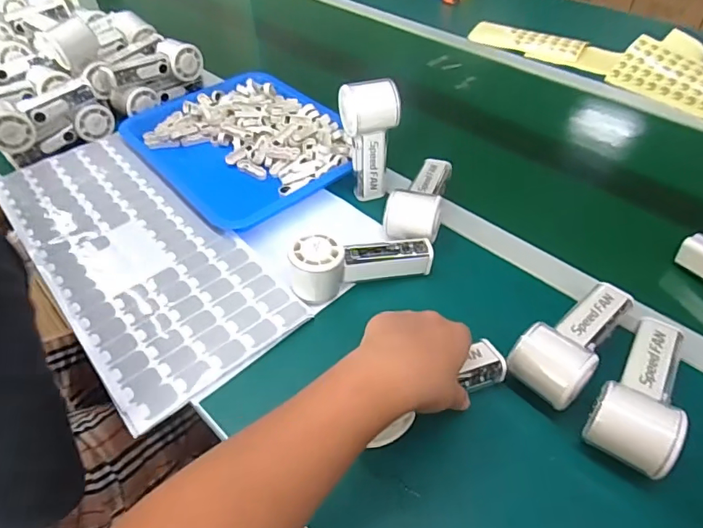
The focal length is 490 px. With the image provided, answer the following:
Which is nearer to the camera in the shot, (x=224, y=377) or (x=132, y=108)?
(x=224, y=377)

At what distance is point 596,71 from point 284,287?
27.12 inches

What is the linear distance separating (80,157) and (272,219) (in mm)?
324

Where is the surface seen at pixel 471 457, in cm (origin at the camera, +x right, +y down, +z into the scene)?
(10.2, 16.5, 41.8)

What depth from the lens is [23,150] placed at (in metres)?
0.66

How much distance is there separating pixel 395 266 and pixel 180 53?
506mm

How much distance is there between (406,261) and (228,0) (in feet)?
3.57

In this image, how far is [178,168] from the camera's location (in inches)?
26.85

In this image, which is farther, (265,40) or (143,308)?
(265,40)

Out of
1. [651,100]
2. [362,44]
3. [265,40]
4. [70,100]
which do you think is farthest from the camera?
[265,40]

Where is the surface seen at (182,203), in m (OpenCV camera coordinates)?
(-0.216, -0.077, 0.628)

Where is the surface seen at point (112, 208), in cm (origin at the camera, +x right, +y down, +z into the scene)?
(-30.4, -7.1, 62.4)

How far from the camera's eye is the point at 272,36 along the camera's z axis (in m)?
1.28

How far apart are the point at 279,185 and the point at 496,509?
44.3 centimetres

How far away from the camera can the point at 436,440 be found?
42.4 cm

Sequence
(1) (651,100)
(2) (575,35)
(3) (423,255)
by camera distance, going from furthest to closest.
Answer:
(2) (575,35)
(1) (651,100)
(3) (423,255)

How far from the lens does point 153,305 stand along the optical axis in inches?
20.31

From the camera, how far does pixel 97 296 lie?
20.53 inches

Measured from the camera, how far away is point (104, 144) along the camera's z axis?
718mm

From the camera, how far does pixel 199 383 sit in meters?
0.46

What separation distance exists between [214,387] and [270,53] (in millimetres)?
1074

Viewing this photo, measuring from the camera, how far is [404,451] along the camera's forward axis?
420 millimetres

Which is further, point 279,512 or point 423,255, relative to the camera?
point 423,255
